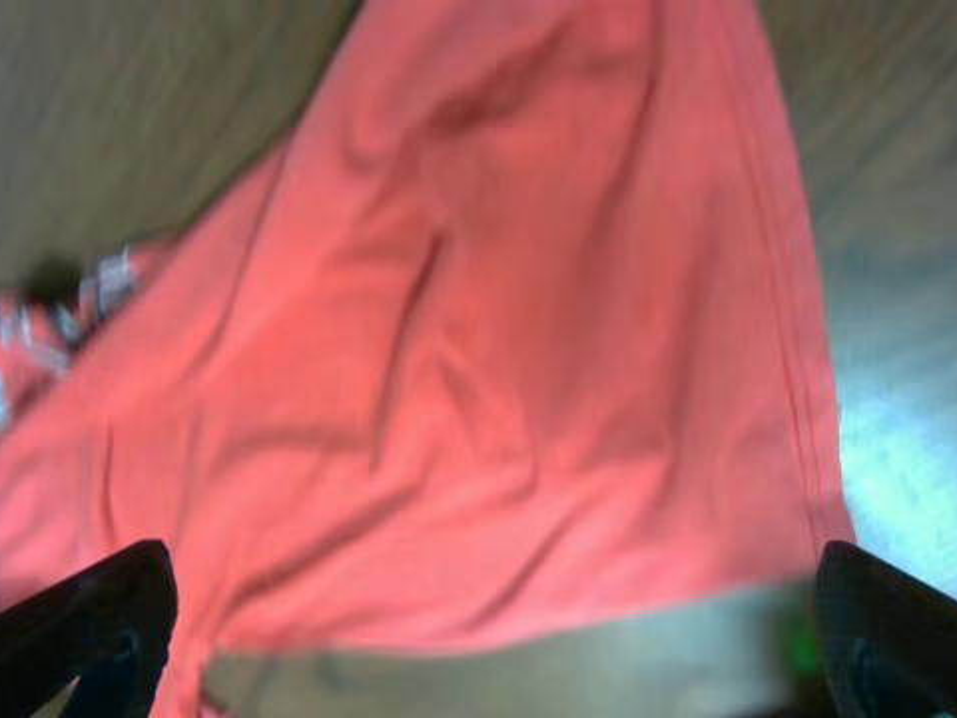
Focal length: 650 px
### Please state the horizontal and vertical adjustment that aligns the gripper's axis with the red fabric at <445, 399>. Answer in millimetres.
left 25mm; down 90mm

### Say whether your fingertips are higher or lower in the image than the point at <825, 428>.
lower

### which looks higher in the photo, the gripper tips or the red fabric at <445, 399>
the red fabric at <445, 399>

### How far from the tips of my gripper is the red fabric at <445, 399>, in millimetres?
246mm

